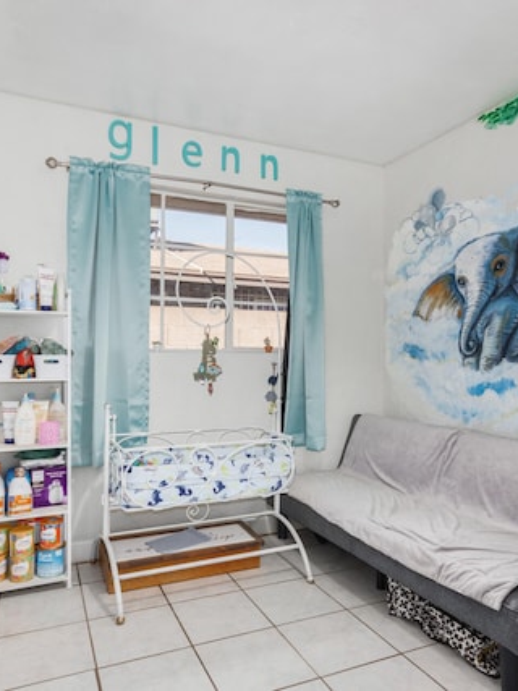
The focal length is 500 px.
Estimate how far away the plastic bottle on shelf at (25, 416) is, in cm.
245.7
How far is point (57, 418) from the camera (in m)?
2.578
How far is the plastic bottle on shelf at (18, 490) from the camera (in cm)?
245.1
